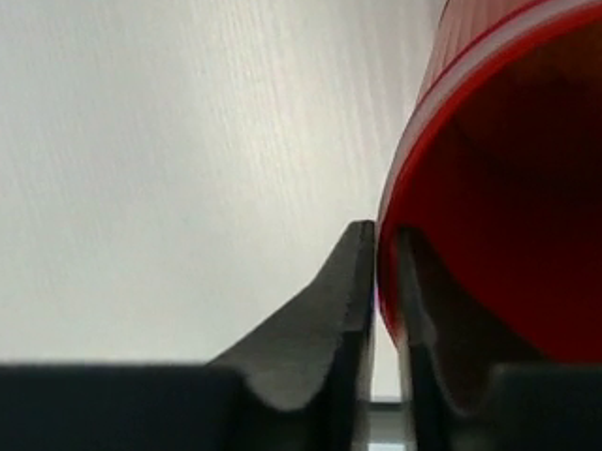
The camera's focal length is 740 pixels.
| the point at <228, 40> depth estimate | 29.2 centimeters |
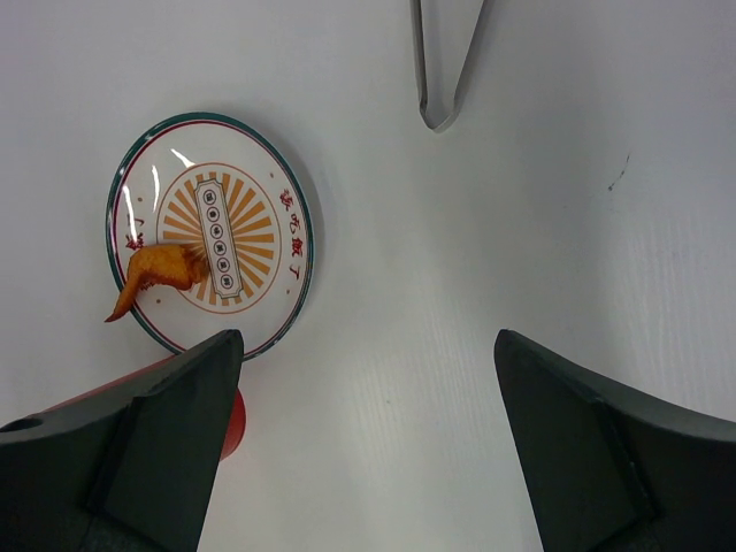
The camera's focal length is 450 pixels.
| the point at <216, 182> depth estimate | 36.3 centimeters |
